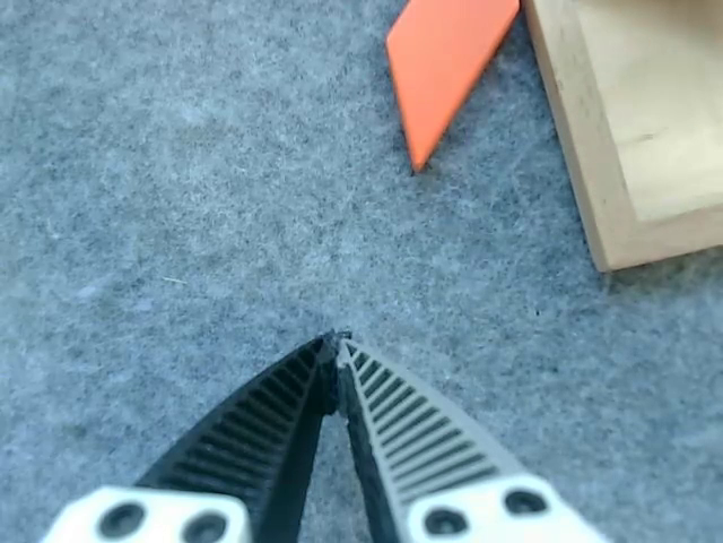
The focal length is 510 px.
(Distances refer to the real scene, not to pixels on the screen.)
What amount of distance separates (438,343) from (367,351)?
0.023 m

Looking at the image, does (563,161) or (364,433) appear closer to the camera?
(364,433)

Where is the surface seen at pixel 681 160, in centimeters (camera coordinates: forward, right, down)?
(12.3, 7.7, -2.7)

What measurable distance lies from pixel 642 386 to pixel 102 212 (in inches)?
5.86

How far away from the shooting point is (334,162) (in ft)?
0.450

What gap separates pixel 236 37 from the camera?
0.470 feet

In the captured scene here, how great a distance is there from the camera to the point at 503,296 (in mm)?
129

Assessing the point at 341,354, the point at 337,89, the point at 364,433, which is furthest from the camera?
the point at 337,89

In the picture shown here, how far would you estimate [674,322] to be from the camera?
0.124 metres

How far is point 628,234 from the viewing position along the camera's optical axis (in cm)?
11.9

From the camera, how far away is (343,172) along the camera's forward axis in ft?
0.448

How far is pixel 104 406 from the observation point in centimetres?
13.9

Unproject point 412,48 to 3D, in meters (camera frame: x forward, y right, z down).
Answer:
(0.127, 0.013, -0.055)

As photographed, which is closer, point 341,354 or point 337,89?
point 341,354

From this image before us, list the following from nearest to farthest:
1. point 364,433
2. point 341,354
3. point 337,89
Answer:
point 364,433 < point 341,354 < point 337,89

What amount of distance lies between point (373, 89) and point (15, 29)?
0.363ft

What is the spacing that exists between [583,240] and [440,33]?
0.205 feet

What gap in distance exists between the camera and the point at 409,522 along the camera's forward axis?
7.0 cm

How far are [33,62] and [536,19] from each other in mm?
142

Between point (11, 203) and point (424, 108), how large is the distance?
121mm

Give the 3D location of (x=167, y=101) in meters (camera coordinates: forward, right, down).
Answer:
(0.144, -0.055, -0.048)

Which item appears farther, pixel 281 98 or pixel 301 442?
pixel 281 98

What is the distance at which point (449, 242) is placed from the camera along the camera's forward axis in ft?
0.433
